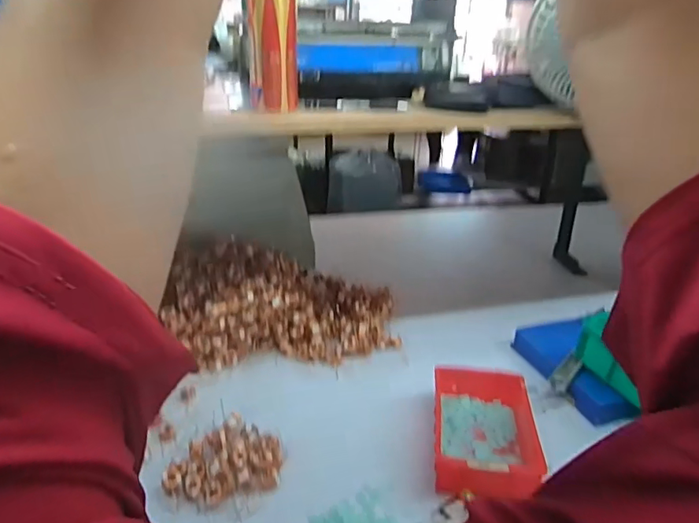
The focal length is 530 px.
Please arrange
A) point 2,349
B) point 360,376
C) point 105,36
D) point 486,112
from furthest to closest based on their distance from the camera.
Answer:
point 360,376
point 486,112
point 105,36
point 2,349

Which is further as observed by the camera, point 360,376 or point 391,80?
point 360,376

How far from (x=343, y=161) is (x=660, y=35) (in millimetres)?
2583

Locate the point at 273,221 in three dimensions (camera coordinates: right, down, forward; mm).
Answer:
(-159, -84, 1109)

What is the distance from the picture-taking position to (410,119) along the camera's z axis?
693 mm

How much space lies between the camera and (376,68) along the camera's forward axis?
28.45 inches

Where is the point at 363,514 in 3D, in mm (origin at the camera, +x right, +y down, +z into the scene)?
(16, 300, 627)

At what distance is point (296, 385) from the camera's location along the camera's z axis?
87.2cm

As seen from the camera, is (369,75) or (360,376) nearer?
(369,75)

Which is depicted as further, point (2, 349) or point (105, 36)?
point (105, 36)

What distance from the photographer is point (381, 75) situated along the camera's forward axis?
0.73 m

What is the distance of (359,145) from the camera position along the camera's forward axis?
2.73 meters

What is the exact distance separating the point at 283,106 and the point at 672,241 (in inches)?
20.21

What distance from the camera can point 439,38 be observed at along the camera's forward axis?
739mm

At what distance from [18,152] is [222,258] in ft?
2.54

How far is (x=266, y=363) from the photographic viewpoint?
888 millimetres

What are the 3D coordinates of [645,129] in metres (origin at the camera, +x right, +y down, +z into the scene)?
(0.121, -0.054, 0.215)

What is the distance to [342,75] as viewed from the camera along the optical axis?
0.71m

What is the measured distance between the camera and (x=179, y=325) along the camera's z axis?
33.35 inches

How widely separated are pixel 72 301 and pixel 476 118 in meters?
0.64

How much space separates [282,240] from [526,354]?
53.4 cm

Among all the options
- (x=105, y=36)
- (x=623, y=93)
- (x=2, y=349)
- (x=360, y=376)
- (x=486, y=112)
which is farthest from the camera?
(x=360, y=376)

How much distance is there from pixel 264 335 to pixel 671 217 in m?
0.77
